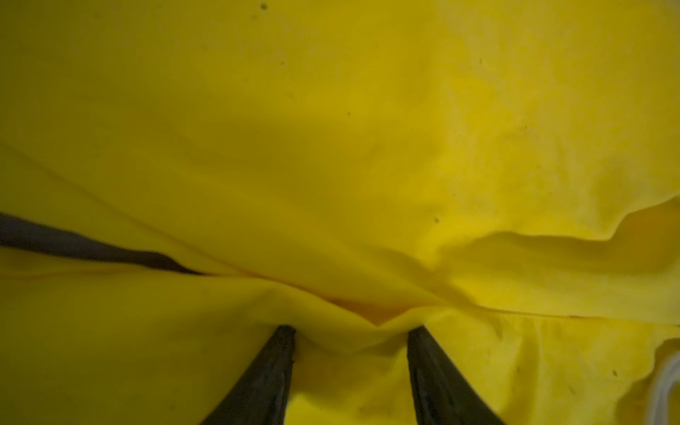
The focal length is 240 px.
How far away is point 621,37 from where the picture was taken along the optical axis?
0.100m

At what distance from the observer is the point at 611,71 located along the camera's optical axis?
0.333ft

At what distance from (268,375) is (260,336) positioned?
0.103 feet

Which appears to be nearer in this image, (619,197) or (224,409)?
(224,409)

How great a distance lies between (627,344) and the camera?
11.3 centimetres

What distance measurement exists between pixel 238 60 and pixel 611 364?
0.688ft

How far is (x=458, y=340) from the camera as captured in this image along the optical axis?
109 millimetres

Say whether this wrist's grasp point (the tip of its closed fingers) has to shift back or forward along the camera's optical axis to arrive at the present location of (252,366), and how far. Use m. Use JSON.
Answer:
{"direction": "back", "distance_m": 0.023}

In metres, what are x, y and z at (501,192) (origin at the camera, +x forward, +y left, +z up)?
(0.096, -0.062, 0.004)

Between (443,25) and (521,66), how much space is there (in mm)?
36

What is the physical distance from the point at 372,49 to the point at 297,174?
0.173 feet

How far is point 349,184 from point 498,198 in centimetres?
6.1

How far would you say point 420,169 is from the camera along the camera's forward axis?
9.3cm

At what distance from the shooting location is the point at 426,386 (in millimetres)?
76

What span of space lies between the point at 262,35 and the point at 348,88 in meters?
0.036

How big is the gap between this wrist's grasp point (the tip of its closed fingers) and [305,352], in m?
0.022

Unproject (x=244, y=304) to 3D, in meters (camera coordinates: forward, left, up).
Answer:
(0.093, 0.041, -0.037)

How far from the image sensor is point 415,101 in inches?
3.56

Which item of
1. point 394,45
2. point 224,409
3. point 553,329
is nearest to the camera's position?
point 224,409

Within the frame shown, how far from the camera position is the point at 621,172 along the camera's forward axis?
101 millimetres

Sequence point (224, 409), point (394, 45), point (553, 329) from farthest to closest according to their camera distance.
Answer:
point (553, 329)
point (394, 45)
point (224, 409)

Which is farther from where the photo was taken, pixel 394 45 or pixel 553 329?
pixel 553 329

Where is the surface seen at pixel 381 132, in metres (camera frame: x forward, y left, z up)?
(0.091, -0.013, 0.026)

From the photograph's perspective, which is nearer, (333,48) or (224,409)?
(224,409)

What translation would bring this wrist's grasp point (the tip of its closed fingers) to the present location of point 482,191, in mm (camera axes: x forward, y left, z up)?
(1, -55, 55)

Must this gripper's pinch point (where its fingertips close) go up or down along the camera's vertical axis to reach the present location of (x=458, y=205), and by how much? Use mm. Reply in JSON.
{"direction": "up", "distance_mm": 50}

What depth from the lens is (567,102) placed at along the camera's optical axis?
0.328 ft
